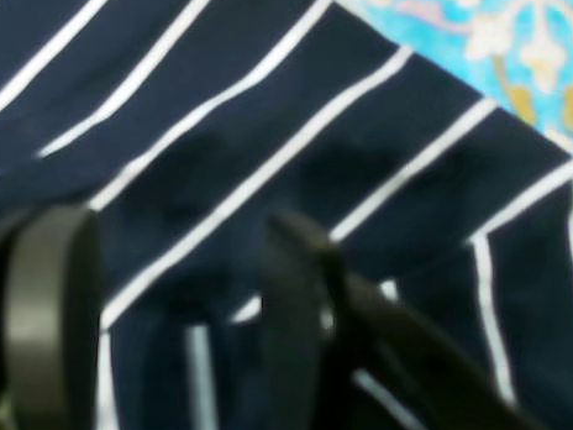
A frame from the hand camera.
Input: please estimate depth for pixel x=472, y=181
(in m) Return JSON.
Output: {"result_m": 0.197}
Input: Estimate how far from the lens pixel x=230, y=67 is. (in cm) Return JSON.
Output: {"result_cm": 20.1}
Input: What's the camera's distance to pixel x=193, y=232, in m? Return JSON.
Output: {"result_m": 0.184}
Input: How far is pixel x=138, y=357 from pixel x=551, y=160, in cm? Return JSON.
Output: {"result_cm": 12.3}
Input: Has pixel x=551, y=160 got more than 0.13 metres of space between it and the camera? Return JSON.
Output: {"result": true}
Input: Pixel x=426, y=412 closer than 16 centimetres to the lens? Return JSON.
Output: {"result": true}
